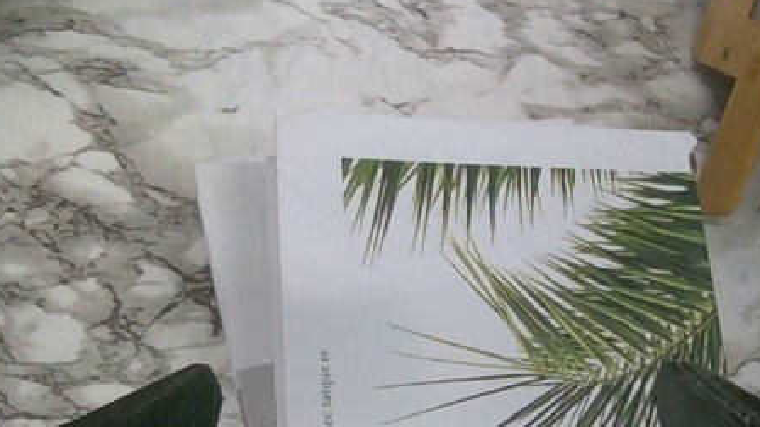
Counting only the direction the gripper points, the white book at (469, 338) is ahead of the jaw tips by 73 millimeters.
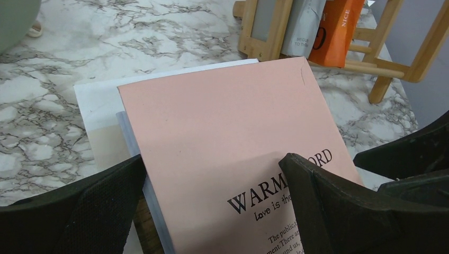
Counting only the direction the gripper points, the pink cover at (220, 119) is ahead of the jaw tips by 12 millimeters.
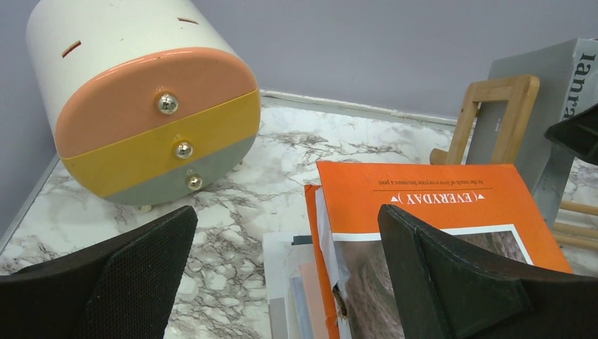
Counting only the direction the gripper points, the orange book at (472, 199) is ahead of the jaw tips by 46 millimeters.
